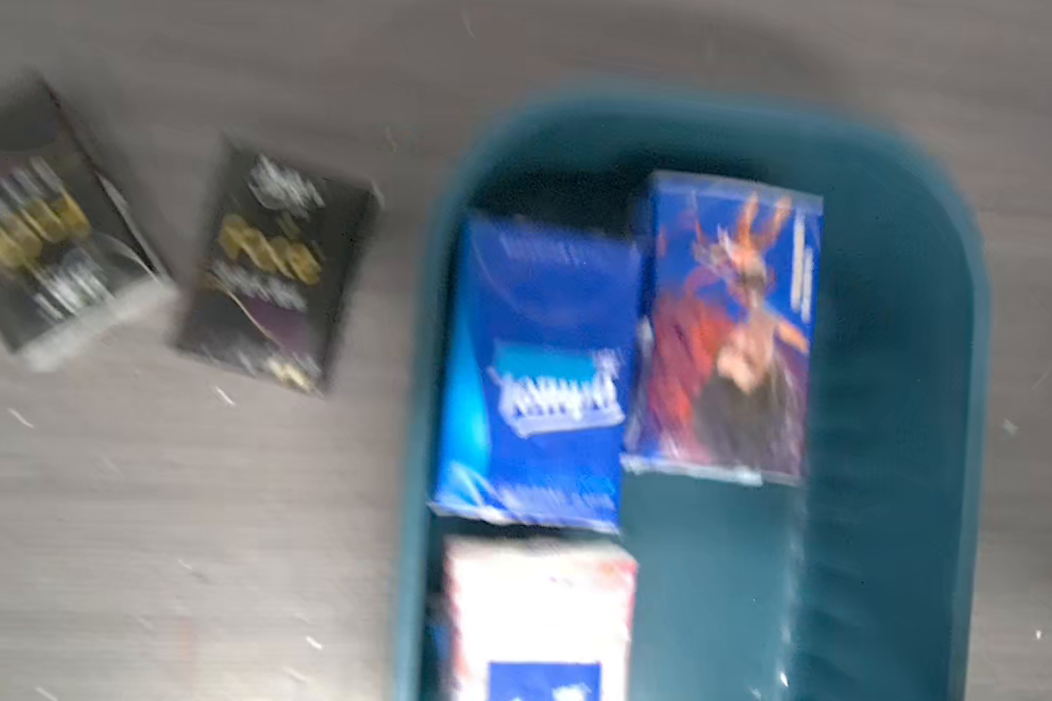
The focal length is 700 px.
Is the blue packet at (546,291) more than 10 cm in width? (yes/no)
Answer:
no
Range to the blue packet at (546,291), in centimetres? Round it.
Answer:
19 cm
